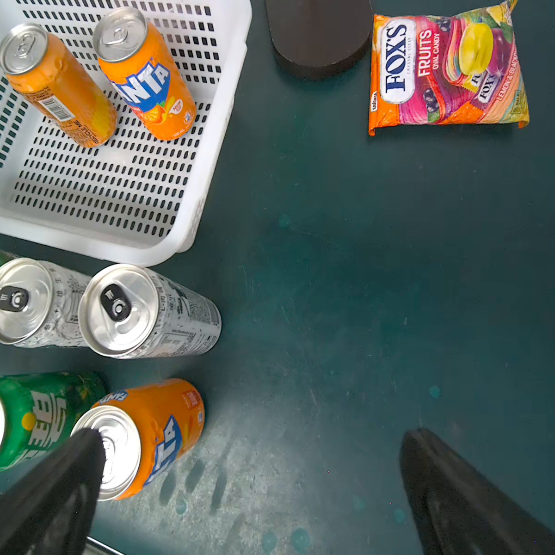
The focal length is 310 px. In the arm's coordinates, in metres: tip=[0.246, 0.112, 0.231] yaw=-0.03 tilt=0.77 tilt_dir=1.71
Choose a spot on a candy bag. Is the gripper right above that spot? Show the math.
Candy bag: pixel (445, 62)
Going straight down, the gripper lands at: (282, 396)
Error right in the picture: about 0.180 m
Error up in the picture: about 0.311 m
Picture right, in the arm's axes = (cos(yaw), sin(yaw)) = (cos(-0.03), sin(-0.03)) = (1.000, -0.030)
Picture up, in the arm's axes = (-sin(yaw), cos(yaw)) = (0.030, 1.000)
Move = error right * picture right + error up * picture up = 0.180 * (1.000, -0.030) + 0.311 * (0.030, 1.000) = (0.189, 0.306) m
New position = tip + move = (0.246, 0.112) + (0.189, 0.306) = (0.435, 0.418) m
Distance to move = sqrt(0.189^2 + 0.306^2) = 0.360 m
Lined up (within 0.02 m)? 0.360 >= 0.02, so no
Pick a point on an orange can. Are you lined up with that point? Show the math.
Orange can: pixel (149, 421)
Going straight down, the gripper lands at: (282, 396)
Error right in the picture: about -0.088 m
Error up in the picture: about -0.010 m
Picture right, in the arm's axes = (cos(yaw), sin(yaw)) = (cos(-0.03), sin(-0.03)) = (1.000, -0.030)
Picture up, in the arm's axes = (-sin(yaw), cos(yaw)) = (0.030, 1.000)
Move = error right * picture right + error up * picture up = -0.088 * (1.000, -0.030) + (-0.010) * (0.030, 1.000) = (-0.088, -0.007) m
New position = tip + move = (0.246, 0.112) + (-0.088, -0.007) = (0.158, 0.105) m
Distance to move = sqrt((-0.088)^2 + (-0.007)^2) = 0.088 m
Lined up (within 0.02 m)? 0.088 >= 0.02, so no
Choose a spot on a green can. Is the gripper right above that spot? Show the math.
Green can: pixel (13, 417)
Going straight down, the gripper lands at: (282, 396)
Error right in the picture: about -0.193 m
Error up in the picture: about -0.010 m
Picture right, in the arm's axes = (cos(yaw), sin(yaw)) = (cos(-0.03), sin(-0.03)) = (1.000, -0.030)
Picture up, in the arm's axes = (-sin(yaw), cos(yaw)) = (0.030, 1.000)
Move = error right * picture right + error up * picture up = -0.193 * (1.000, -0.030) + (-0.010) * (0.030, 1.000) = (-0.193, -0.004) m
New position = tip + move = (0.246, 0.112) + (-0.193, -0.004) = (0.053, 0.108) m
Distance to move = sqrt((-0.193)^2 + (-0.004)^2) = 0.193 m
Lined up (within 0.02 m)? 0.193 >= 0.02, so no
